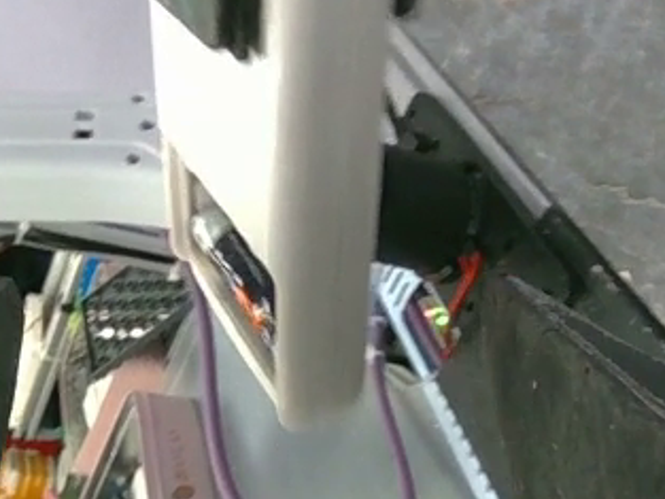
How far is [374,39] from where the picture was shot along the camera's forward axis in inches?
4.28

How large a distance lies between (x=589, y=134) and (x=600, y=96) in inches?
0.73

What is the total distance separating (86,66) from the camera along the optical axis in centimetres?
71.9

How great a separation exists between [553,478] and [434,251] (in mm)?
363

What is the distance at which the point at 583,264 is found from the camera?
0.427m

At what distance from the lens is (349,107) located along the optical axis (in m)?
0.112

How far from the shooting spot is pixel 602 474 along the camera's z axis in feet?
0.330

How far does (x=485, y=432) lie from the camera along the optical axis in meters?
0.462

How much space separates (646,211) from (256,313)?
29.4 centimetres

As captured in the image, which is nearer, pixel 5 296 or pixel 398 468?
pixel 5 296

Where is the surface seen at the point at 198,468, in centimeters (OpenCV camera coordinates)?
(-11.0, 17.7, 75.1)

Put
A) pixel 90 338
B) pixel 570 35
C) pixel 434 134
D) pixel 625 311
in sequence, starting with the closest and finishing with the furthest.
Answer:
pixel 625 311
pixel 570 35
pixel 434 134
pixel 90 338

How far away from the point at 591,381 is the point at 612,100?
35.3cm

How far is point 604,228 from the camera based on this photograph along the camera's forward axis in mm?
420

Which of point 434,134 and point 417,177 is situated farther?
point 434,134

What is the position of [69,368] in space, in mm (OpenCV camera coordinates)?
(-316, 142, 1087)

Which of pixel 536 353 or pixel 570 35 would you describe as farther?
pixel 570 35

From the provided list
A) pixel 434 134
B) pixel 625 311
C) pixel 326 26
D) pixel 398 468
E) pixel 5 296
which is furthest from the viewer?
pixel 434 134

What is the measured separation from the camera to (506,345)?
0.136 metres

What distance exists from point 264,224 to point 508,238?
0.352m

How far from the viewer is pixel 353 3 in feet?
0.343

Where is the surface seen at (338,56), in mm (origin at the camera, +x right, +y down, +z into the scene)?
(1, -23, 108)

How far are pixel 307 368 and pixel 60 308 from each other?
1.190 m
